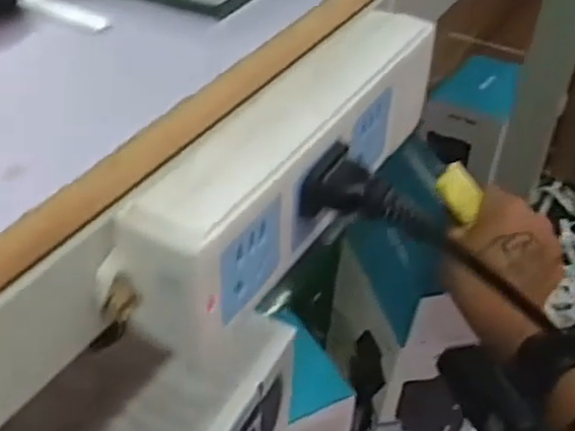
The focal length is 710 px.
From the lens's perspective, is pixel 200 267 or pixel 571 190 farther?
pixel 571 190

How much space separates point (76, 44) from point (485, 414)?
0.309 meters

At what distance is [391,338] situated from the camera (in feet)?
2.105

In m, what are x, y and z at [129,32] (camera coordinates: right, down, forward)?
(-0.060, -0.068, 0.263)

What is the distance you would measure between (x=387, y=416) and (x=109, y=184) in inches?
22.41

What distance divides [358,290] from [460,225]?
0.177m

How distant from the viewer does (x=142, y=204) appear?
0.202 meters

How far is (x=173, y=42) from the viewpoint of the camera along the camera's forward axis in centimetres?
25.9

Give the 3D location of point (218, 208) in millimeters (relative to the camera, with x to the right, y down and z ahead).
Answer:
(-20, -2, 203)

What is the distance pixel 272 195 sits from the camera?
219 mm

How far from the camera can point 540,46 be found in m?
0.644

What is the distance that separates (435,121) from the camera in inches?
40.14

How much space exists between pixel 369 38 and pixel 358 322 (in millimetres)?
472

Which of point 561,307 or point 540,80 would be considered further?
point 561,307

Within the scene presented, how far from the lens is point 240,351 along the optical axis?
48.4 centimetres

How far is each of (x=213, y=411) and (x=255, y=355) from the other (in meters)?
0.053

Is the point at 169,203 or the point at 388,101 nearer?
the point at 169,203

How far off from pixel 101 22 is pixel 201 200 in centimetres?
10.2

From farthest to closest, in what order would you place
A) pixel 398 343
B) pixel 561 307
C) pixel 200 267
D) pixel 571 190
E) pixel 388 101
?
pixel 571 190
pixel 561 307
pixel 398 343
pixel 388 101
pixel 200 267

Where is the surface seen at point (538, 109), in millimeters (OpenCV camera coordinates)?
(224, -95, 670)

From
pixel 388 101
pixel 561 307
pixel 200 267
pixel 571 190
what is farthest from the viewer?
pixel 571 190

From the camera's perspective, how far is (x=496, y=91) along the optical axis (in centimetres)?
97.0

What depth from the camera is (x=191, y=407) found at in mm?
446
